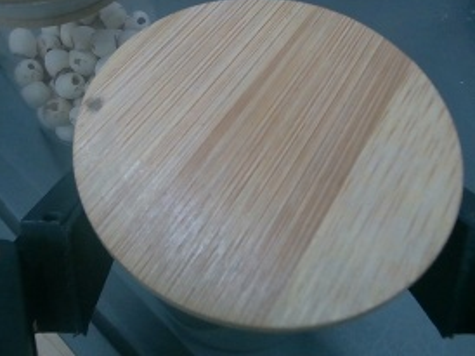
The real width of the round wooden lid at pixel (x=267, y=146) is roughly 5.4 cm.
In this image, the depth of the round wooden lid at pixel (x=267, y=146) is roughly 5.3 cm.
